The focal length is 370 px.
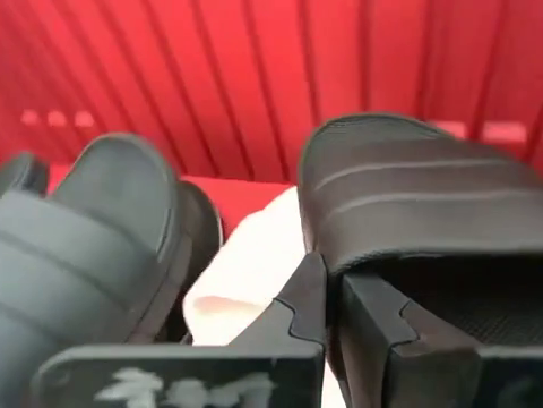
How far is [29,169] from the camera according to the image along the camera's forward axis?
260 millimetres

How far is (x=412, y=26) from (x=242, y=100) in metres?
0.112

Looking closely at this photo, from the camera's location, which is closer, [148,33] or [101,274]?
[101,274]

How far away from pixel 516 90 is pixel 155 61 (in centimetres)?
21.2

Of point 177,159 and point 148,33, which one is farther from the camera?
point 177,159

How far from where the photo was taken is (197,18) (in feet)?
0.691

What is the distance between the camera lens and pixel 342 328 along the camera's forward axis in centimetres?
8.9

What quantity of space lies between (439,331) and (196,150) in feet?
0.838

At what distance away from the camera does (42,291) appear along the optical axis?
0.481ft

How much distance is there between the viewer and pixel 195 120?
0.269 meters

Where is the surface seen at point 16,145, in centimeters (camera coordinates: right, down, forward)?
(-24.6, -5.6, 36.7)

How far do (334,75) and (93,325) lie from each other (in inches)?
6.91

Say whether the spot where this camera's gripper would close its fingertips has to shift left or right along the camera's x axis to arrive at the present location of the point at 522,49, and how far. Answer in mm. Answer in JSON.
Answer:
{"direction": "right", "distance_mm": 103}

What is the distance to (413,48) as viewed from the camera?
7.24 inches

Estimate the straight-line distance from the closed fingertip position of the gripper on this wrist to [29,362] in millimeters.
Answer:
117

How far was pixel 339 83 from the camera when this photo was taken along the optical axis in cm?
21.3

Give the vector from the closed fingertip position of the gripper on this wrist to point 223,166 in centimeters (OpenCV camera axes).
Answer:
(-5.5, -5.0, 18.8)

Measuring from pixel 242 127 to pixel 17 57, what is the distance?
176mm

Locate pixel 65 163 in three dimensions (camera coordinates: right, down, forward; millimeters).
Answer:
(-197, -38, 361)

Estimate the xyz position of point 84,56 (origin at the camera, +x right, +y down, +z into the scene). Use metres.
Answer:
(-0.126, -0.099, 0.253)

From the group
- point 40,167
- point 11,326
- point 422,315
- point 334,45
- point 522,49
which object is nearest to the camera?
point 422,315

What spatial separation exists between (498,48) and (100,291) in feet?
0.701

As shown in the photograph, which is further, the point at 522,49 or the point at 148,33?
the point at 148,33

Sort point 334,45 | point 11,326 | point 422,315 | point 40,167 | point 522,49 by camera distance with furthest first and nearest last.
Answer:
point 40,167 > point 334,45 > point 522,49 > point 11,326 > point 422,315

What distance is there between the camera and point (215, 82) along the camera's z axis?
238mm

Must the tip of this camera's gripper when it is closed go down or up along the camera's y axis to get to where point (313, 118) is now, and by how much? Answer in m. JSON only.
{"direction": "up", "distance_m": 0.075}

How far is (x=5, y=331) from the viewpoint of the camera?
137mm
